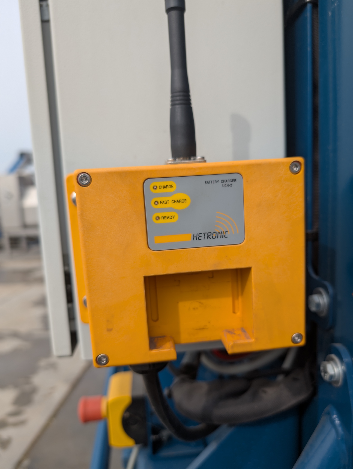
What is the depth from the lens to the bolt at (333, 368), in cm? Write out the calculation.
Edges: (334, 354), (334, 386)
Actual size across the line of sight ≈ 3.2 cm
Apparent size = 386 - 354 = 32 px
Focal length ≈ 330 px
Distance from the camera = focal length · actual size / apparent size = 330 · 3.2 / 32 = 33.0 cm
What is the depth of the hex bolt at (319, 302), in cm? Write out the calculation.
Edges: (320, 287), (320, 317)
Actual size across the line of sight ≈ 3.1 cm
Apparent size = 317 - 287 = 30 px
Distance from the camera = focal length · actual size / apparent size = 330 · 3.1 / 30 = 34.1 cm
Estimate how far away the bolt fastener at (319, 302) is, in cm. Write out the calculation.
Edges: (320, 287), (320, 317)
Actual size across the line of sight ≈ 3.1 cm
Apparent size = 317 - 287 = 30 px
Distance from the camera = focal length · actual size / apparent size = 330 · 3.1 / 30 = 34.1 cm
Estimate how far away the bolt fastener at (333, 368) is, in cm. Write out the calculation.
Edges: (333, 354), (333, 386)
Actual size across the line of sight ≈ 3.2 cm
Apparent size = 386 - 354 = 32 px
Distance from the camera = focal length · actual size / apparent size = 330 · 3.2 / 32 = 33.0 cm
